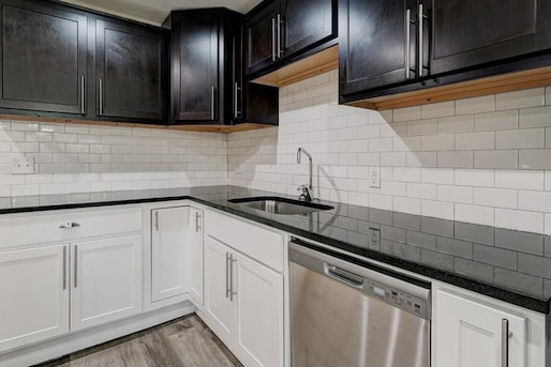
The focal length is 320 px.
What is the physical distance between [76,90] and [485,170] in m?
2.48

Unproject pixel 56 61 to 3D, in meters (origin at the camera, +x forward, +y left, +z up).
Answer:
(2.16, 1.44, 0.81)

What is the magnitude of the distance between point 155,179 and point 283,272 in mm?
1829

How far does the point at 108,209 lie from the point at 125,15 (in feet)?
5.28

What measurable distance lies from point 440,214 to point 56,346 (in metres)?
2.34

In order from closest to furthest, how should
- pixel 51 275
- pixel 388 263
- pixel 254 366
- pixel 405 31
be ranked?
1. pixel 388 263
2. pixel 405 31
3. pixel 254 366
4. pixel 51 275

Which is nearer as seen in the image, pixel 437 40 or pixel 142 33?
pixel 437 40

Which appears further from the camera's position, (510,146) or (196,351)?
(196,351)

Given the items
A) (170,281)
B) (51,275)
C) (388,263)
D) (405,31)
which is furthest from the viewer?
(170,281)

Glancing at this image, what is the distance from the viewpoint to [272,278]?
1532 mm

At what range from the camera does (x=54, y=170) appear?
2.45 metres

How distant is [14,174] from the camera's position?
2.32 m

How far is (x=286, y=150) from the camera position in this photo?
246 cm

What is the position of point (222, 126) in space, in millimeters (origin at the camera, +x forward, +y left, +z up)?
(2583, 418, 455)

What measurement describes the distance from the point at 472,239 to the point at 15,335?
2396 mm

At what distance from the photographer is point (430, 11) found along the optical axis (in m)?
1.14

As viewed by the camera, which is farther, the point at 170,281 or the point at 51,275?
the point at 170,281

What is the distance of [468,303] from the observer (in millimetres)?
797

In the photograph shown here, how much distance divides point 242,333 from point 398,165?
48.0 inches

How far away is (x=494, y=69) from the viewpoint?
99 cm

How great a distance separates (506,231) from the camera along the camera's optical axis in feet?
4.01

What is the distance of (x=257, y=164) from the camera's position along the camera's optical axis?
9.22 ft

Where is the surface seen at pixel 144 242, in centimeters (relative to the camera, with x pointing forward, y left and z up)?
(228, 90, -40)
